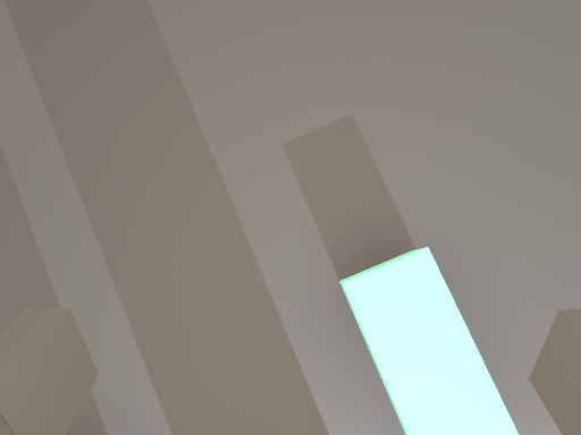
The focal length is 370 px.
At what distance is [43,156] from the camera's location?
0.21 m

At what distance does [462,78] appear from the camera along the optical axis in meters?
0.20

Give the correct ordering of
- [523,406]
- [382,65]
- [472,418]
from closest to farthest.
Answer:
[472,418]
[523,406]
[382,65]

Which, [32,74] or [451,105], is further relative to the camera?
[32,74]

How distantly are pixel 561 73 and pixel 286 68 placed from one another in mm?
143

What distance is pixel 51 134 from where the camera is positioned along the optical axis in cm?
21.3

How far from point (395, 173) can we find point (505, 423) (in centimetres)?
11.7

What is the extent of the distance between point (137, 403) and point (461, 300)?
16.8 cm

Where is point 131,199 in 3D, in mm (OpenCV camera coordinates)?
(-87, -10, 203)

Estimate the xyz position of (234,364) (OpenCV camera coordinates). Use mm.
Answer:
(-28, 73, 186)

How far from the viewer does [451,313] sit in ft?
0.50

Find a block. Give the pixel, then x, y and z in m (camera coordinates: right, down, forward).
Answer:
(424, 349), at (0.054, 0.054, 0.151)

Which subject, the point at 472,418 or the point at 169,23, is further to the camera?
the point at 169,23

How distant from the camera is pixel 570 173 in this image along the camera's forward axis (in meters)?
0.18

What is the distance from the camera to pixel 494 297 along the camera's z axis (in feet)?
0.59

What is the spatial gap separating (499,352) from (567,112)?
12.5 centimetres

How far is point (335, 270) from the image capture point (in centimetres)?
18.8

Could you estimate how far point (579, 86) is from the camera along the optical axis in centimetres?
19.1
